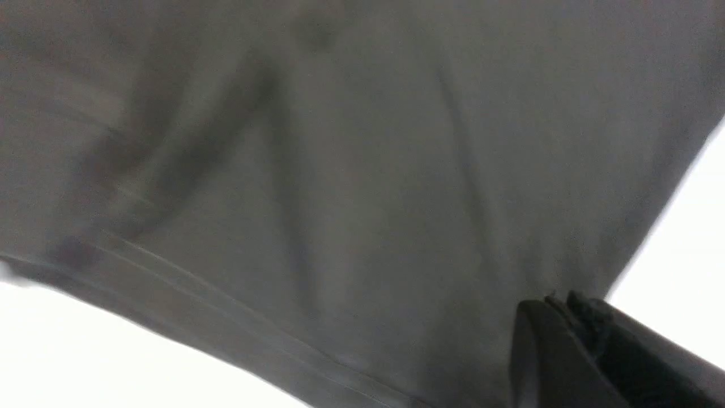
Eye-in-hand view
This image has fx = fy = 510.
The surface at (653, 101) appears at a camera distance of 19.2 centimetres.
The range from the camera to the surface at (252, 139) is 18.7 centimetres.
Between the surface at (399, 92) and the surface at (133, 119), the distance is 9.6 centimetres.
The range from the camera to the surface at (133, 119) is 18.4 centimetres.
The z-distance from the camera to the surface at (345, 70) is 18.5 centimetres.
The scene depth at the surface at (264, 379) is 20.5 centimetres.
From the viewpoint of this photo, the surface at (224, 198) is 19.0 centimetres away.
